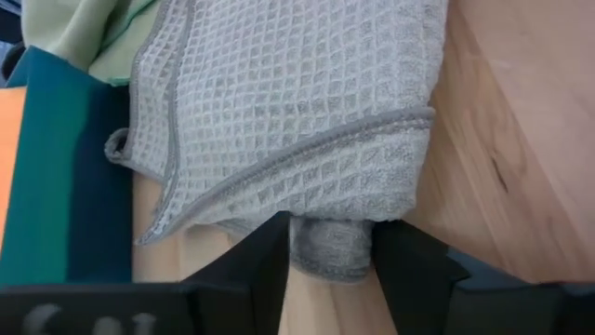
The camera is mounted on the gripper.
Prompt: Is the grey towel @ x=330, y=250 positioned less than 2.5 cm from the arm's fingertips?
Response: Yes.

